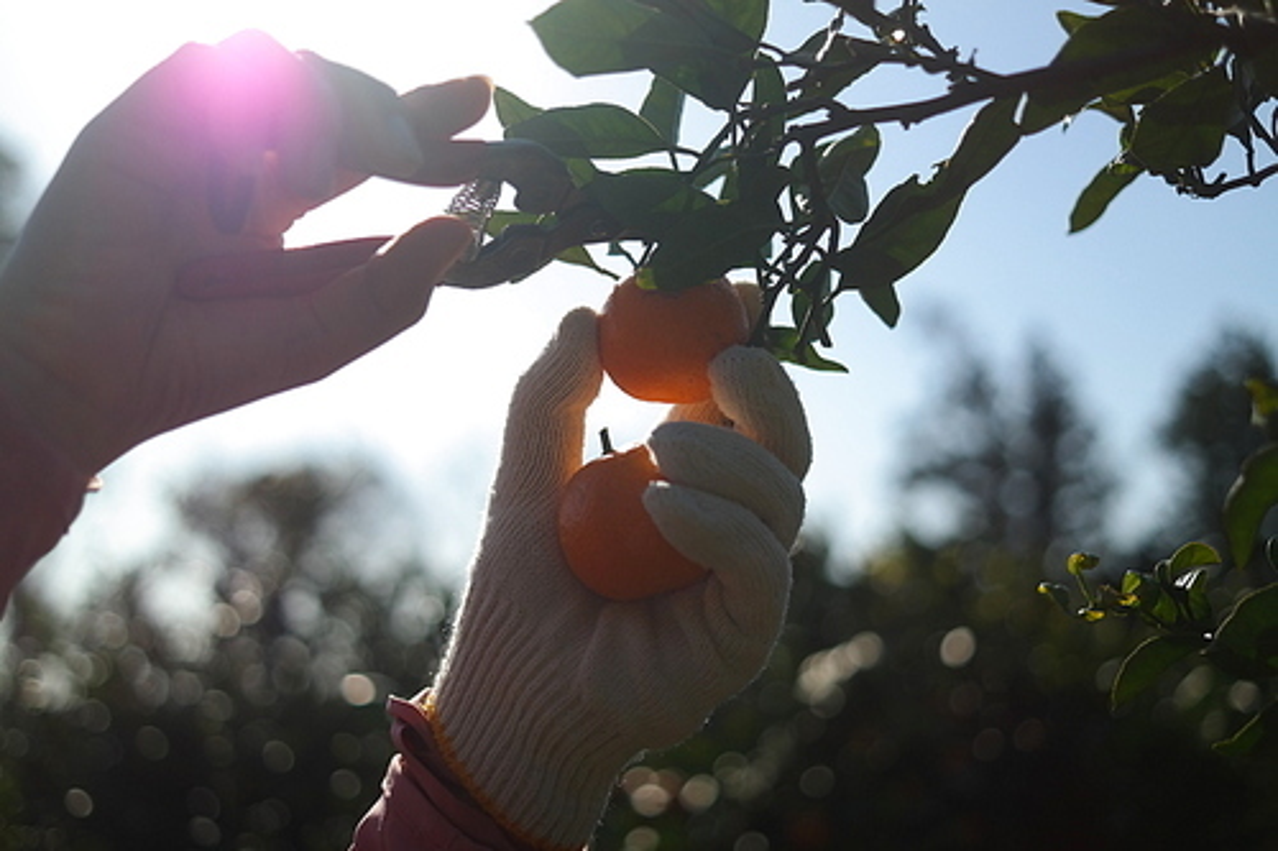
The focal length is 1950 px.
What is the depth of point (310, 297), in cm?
65.7
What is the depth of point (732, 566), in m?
0.677
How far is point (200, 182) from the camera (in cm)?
64.6
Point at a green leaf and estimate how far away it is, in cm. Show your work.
Location: (923, 210)
Opposite edges: (857, 287), (1016, 106)
Apparent size = √((1016 − 857)² + (287 − 106)²) = 241 px
Actual size ≈ 8.4 cm
Depth = focal length × actual size ÷ apparent size = 1950 × 8.4 ÷ 241 = 68.0 cm
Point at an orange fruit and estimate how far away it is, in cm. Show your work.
Location: (619, 530)
Opposite edges: (589, 463), (647, 596)
Apparent size = √((647 − 589)² + (596 − 463)²) = 145 px
Actual size ≈ 5.4 cm
Depth = focal length × actual size ÷ apparent size = 1950 × 5.4 ÷ 145 = 72.6 cm
